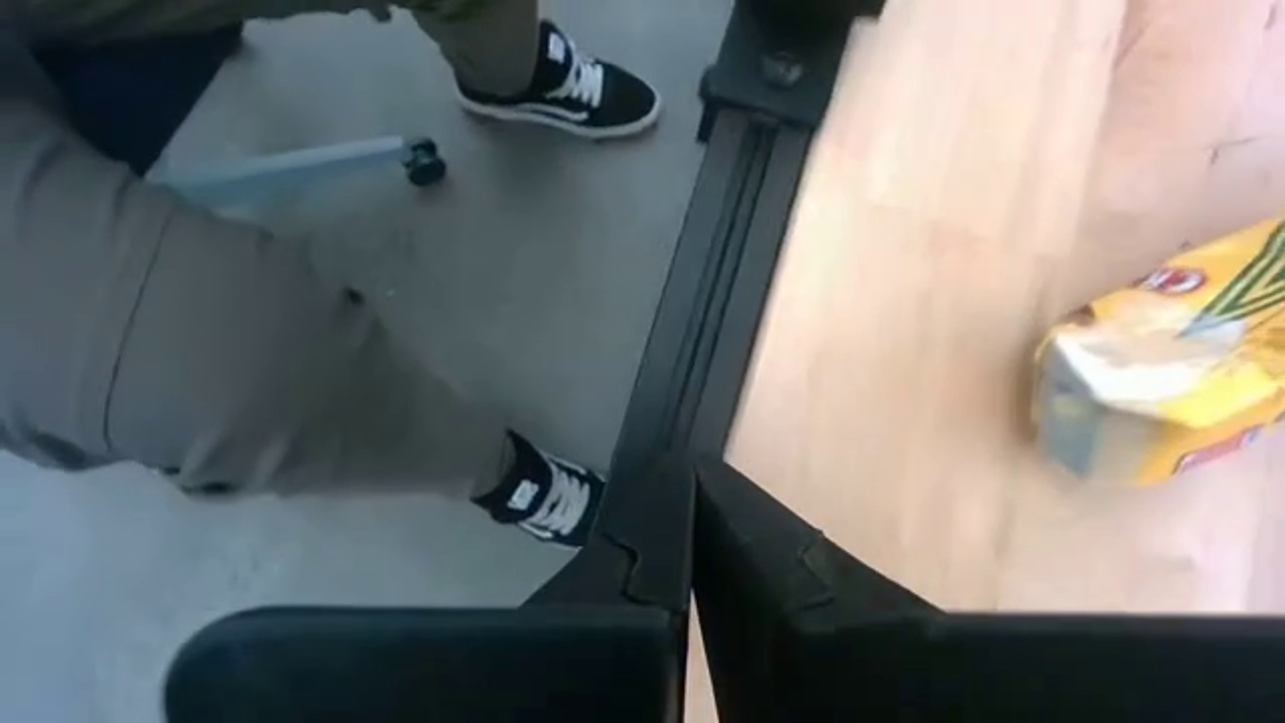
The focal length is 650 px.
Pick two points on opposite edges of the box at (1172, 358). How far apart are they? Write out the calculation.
True size ≈ 3.3 cm
Edge pixels: (1139, 281), (1214, 456)
Size in the image = sqrt((1214 - 1139)^2 + (456 - 281)^2) = 190 px
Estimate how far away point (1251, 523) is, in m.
0.126
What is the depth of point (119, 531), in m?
0.829
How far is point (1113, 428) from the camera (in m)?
0.105
